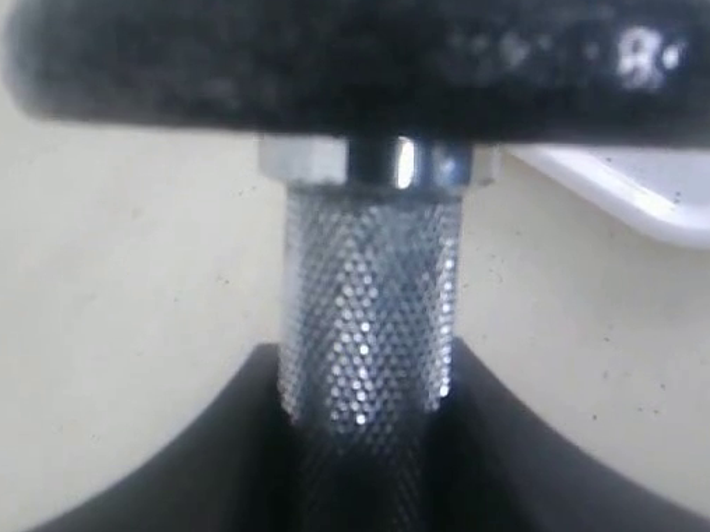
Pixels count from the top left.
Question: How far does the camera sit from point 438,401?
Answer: It's 0.095 meters away.

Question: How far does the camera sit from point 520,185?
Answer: It's 0.215 meters away.

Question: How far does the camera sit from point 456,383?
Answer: It's 0.099 meters away.

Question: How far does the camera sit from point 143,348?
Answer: It's 0.231 meters away.

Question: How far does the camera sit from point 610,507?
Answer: It's 0.069 meters away.

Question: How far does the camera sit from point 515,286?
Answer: It's 0.202 meters away.

